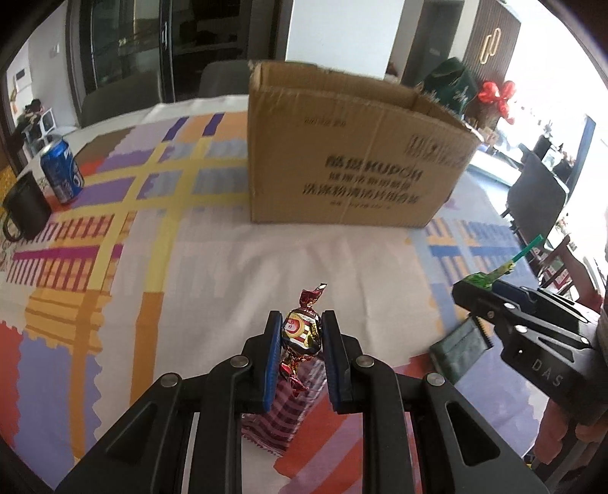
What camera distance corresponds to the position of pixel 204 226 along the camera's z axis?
0.794 feet

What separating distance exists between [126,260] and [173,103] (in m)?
0.558

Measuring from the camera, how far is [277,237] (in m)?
0.244

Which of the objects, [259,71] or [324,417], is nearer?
[324,417]

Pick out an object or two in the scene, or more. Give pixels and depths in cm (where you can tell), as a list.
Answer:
- black mug (27, 211)
- blue soda can (61, 175)
- maroon striped snack packet (289, 412): 14.6 cm
- open cardboard box (350, 160): 18.8 cm
- colourful patterned cloth (190, 247): 22.4 cm

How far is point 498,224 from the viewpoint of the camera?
340 millimetres

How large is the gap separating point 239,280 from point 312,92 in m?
0.170

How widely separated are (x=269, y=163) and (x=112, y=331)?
214 mm

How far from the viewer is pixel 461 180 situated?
15.87 inches

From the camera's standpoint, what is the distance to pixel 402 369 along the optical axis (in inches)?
7.03

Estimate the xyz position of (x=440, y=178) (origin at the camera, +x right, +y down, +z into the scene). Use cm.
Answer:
(14.9, -8.5, 20.7)

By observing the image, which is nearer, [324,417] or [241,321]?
[324,417]

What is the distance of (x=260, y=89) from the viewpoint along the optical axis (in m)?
0.131

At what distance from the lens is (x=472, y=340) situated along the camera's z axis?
188 mm

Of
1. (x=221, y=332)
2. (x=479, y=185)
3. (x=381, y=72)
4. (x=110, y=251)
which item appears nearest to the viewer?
(x=221, y=332)

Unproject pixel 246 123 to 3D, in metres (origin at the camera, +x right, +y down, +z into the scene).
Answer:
(-0.112, -0.273, 0.408)

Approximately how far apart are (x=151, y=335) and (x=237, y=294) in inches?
3.54

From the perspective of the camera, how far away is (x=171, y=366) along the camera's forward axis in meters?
0.156
